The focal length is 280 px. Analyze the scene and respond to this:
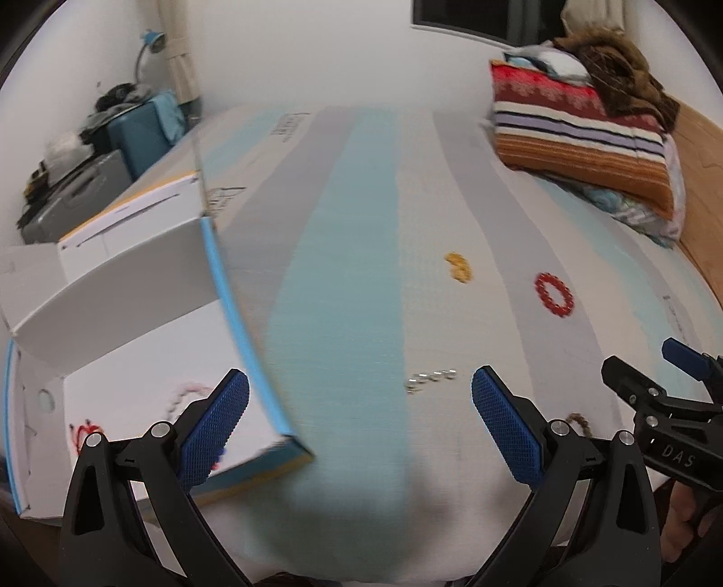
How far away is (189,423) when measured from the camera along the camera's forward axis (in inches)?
2.69

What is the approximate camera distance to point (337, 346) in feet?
0.944

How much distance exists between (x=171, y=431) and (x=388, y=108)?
1.206m

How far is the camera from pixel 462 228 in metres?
0.448

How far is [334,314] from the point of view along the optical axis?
315mm

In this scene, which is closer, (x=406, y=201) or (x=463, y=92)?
(x=406, y=201)

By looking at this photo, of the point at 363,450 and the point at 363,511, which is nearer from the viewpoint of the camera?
the point at 363,511

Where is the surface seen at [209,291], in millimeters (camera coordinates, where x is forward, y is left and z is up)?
(304, 183, 7)

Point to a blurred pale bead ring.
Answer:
(185,398)

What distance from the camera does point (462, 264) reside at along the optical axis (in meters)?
0.377

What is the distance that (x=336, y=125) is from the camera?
2.709 feet

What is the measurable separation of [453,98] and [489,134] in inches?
9.84

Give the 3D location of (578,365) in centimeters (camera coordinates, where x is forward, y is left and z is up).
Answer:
(26.8, -28.2, -8.9)

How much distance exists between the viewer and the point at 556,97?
1.725ft

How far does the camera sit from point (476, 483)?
19.4 centimetres

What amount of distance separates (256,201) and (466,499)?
1.871 feet

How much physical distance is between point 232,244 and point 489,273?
0.393 m

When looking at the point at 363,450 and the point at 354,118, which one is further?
the point at 354,118
